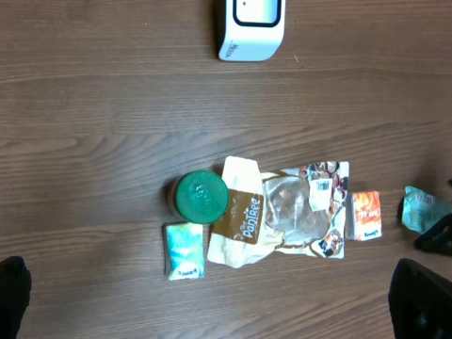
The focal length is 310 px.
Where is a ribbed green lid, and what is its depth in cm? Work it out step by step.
Pixel: (201, 191)
Opposite edges: (174, 197), (228, 197)
Size in pixels = 228 − 174 = 54 px
Physical size ≈ 6.6 cm
Distance from the camera = focal length × physical size / size in pixels = 310 × 6.6 / 54 = 37.9 cm
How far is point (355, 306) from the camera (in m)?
0.498
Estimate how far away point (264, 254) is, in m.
0.419
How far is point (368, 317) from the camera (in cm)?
50.2
